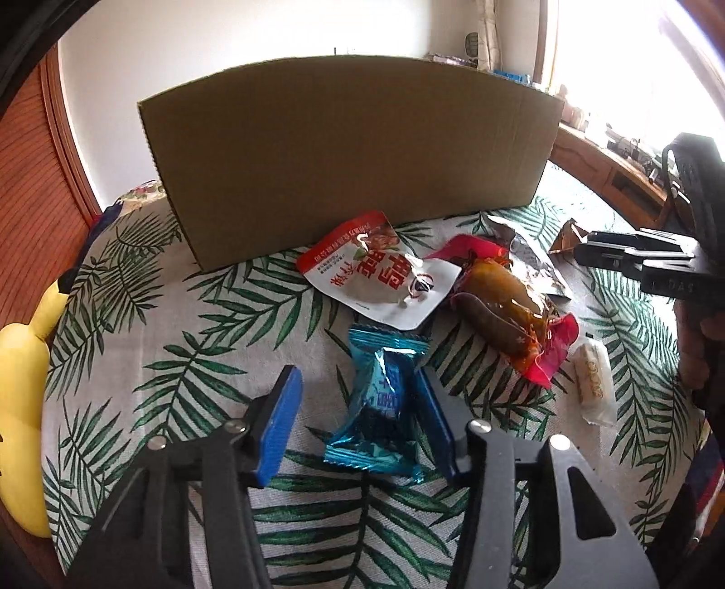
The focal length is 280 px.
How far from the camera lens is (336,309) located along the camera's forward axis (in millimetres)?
153

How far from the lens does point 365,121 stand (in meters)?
0.128

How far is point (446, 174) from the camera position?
0.176 meters

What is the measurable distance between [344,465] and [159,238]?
0.772 ft

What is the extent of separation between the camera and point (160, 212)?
227mm

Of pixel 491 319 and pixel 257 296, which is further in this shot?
pixel 257 296

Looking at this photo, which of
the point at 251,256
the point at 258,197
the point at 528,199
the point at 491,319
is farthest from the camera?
the point at 528,199

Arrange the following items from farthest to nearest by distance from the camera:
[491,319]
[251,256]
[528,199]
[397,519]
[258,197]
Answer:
[528,199] → [251,256] → [258,197] → [491,319] → [397,519]

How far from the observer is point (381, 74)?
0.107m

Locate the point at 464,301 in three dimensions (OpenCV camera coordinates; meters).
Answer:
(0.051, 0.001, 0.131)

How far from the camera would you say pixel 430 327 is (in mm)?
145

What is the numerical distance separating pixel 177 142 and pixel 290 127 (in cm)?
5.8

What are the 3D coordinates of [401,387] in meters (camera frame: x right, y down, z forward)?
(0.016, 0.034, 0.105)

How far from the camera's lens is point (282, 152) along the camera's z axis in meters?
0.128

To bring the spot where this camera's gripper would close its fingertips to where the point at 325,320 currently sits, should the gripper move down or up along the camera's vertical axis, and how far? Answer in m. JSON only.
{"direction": "up", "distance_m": 0.024}

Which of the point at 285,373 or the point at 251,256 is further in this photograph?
the point at 251,256

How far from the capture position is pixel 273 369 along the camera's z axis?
0.129m

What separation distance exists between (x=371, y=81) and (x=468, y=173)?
10.5 cm

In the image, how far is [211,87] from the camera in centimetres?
8.5

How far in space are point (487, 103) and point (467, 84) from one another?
2.4 cm

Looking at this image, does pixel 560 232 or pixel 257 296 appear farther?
pixel 560 232

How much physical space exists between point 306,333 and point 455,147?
0.152m

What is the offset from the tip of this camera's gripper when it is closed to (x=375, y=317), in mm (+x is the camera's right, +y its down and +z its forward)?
(8, -26, 3)

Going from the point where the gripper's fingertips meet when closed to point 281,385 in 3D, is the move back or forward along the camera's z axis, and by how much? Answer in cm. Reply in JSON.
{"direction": "back", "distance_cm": 3.2}

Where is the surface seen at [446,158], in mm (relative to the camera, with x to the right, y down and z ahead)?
(58, -96, 165)

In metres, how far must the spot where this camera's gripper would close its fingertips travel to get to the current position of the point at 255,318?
0.065

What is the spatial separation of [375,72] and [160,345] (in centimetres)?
19.2
